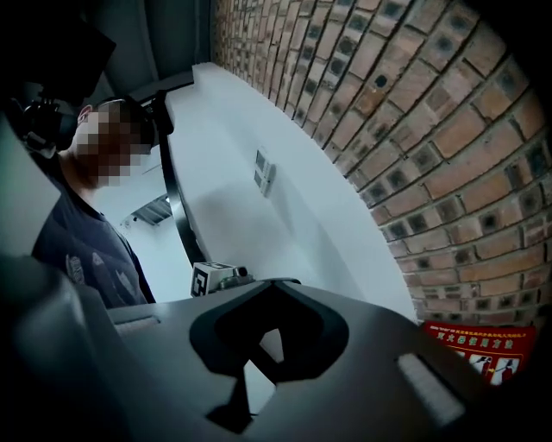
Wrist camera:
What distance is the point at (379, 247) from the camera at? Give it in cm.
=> 33.1 cm.
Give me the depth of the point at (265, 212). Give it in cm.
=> 50.1 cm.
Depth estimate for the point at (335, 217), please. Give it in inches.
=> 13.7 in.
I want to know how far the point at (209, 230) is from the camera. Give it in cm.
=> 44.7 cm.
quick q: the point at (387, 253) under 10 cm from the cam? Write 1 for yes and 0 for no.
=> 0
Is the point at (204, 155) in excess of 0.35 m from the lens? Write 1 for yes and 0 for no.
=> 1
